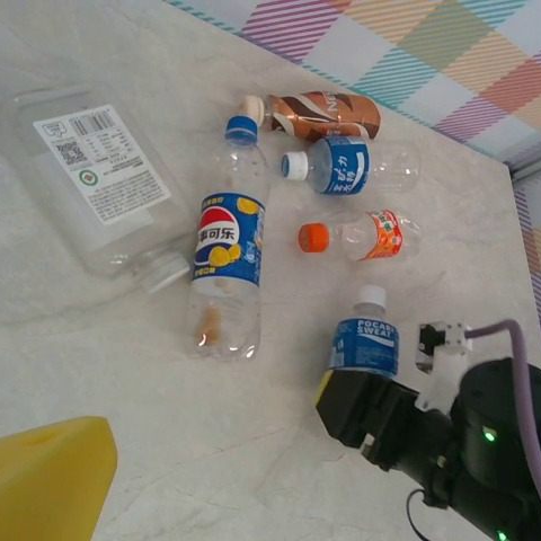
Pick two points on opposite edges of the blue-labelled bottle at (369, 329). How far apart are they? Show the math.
Actual size ≈ 5.9 cm
Edge pixels: (338, 325), (398, 333)
Size in the image = sqrt((398 - 338)^2 + (333 - 325)^2) = 61 px
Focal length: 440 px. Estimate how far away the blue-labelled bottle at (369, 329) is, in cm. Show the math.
Distance from the camera = focal length * actual size / size in the image = 440 * 5.9 / 61 = 42.6 cm
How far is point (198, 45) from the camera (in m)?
0.472
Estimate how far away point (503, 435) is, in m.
0.246
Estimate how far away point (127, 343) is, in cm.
34.8
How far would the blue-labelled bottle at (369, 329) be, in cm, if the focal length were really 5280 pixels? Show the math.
Distance from the camera = focal length * actual size / size in the image = 5280 * 5.9 / 61 = 510.7 cm
